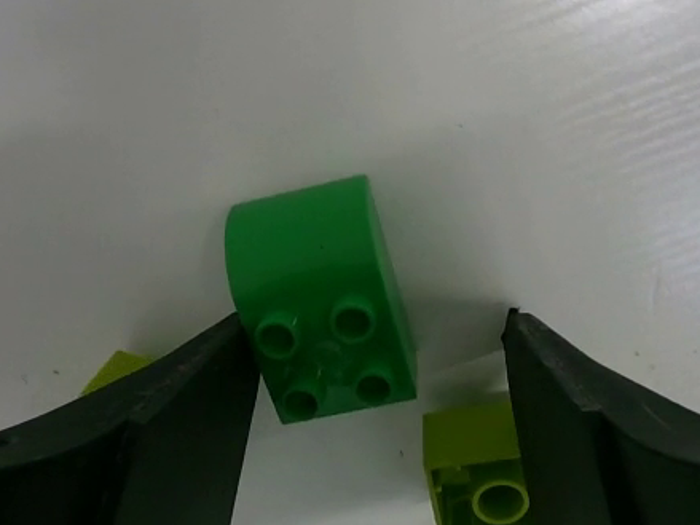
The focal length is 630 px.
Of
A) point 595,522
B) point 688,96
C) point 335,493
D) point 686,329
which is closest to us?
point 595,522

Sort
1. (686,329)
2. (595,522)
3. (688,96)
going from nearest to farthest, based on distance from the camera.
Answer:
(595,522) < (688,96) < (686,329)

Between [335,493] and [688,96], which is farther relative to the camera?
[335,493]

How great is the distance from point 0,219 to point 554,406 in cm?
12.5

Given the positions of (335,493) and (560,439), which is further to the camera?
(335,493)

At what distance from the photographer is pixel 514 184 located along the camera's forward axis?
13.1 cm

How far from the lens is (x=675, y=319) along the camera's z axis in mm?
140

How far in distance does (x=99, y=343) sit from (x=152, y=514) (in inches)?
2.96

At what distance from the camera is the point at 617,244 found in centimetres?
13.4

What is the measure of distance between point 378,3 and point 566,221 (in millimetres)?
60

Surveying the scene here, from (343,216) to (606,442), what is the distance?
0.064 metres

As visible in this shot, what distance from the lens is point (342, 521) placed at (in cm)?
17.4

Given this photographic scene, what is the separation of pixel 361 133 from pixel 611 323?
0.240ft

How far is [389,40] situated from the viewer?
0.402 feet

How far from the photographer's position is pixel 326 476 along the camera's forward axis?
169mm

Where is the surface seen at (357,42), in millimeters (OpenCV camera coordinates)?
(2, -44, 123)

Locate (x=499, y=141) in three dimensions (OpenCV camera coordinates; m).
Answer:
(0.031, -0.025, 0.128)

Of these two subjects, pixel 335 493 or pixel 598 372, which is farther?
pixel 335 493

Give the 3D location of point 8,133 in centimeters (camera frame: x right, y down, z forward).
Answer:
(-7.2, -2.8, 13.9)

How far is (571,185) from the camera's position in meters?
0.130

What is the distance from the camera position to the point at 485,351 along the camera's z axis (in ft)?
0.487

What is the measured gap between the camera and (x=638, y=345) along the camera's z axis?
0.472ft
